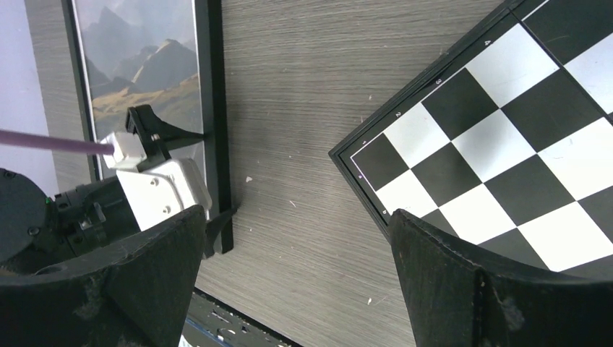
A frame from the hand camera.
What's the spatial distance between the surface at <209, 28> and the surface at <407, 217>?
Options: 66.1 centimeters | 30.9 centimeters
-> 30.9 centimeters
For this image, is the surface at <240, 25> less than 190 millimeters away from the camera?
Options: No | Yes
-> No
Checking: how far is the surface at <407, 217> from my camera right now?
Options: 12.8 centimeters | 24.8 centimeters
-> 12.8 centimeters
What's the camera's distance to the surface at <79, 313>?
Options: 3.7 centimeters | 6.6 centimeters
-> 6.6 centimeters
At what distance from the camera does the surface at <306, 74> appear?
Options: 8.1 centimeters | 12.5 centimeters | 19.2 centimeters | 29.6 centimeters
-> 29.6 centimeters
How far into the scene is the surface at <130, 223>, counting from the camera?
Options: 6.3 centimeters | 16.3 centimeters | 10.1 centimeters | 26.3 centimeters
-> 26.3 centimeters
